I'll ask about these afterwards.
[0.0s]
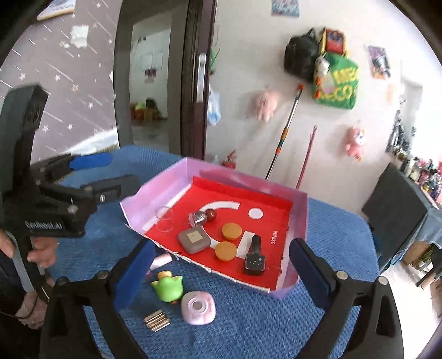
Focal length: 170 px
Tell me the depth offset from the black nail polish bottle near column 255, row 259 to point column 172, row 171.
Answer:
Approx. 13.9 centimeters
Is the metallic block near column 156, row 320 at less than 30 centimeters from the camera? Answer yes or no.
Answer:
Yes
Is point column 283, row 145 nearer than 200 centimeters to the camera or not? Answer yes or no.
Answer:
Yes
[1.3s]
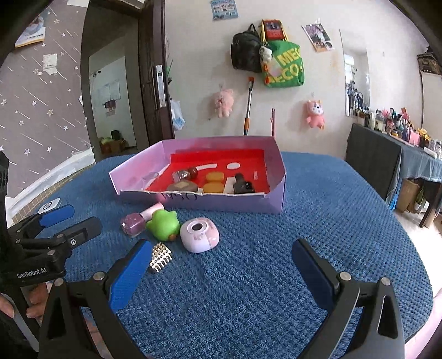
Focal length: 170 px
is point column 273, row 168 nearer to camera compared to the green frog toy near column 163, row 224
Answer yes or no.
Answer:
No
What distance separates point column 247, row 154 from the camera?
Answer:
Approx. 42.4 centimeters
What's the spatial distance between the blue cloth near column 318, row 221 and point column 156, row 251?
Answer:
Approx. 22.4 centimeters
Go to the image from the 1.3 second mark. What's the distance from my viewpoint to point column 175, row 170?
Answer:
Approx. 42.3 centimeters
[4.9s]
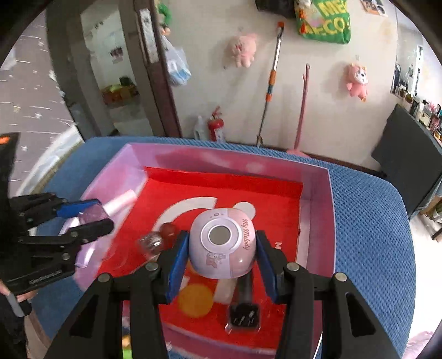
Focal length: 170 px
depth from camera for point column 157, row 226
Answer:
Approx. 23.0 centimeters
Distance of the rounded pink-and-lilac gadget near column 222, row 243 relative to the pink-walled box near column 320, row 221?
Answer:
Approx. 12.8 centimeters
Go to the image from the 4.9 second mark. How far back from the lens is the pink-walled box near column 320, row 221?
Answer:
Approx. 16.7 centimeters
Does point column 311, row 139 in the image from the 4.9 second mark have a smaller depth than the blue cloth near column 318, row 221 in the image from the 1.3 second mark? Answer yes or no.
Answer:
No
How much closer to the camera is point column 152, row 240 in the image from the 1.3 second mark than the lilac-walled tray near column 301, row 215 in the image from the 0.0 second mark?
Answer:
9.6 centimeters
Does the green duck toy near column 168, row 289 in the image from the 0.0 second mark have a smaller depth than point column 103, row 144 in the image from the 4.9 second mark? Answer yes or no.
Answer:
Yes
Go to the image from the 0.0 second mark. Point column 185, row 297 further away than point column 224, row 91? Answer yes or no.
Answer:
No
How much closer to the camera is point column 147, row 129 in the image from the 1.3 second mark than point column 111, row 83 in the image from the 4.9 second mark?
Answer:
171.1 centimeters
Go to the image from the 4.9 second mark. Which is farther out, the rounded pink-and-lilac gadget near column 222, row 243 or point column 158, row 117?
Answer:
Point column 158, row 117
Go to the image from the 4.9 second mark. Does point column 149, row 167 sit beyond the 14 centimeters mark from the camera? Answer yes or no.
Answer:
Yes
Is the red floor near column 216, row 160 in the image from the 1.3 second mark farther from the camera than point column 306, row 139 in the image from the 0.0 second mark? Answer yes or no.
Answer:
No
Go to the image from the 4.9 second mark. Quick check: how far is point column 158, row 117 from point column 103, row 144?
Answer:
Approx. 109.3 centimeters
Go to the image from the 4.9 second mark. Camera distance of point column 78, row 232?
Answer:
Approx. 10.8 centimeters
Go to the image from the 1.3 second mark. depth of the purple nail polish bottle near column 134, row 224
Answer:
Approx. 22.4 centimeters
